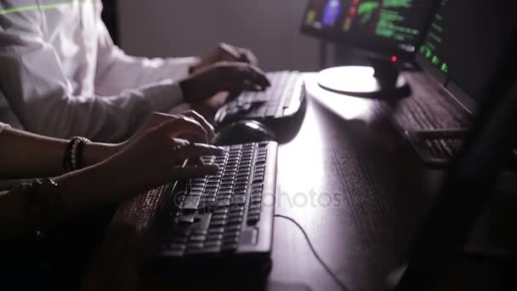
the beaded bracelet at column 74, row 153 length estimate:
0.07 metres
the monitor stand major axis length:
0.23 metres
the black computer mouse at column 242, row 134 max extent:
0.12 metres
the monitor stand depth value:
1.92 metres
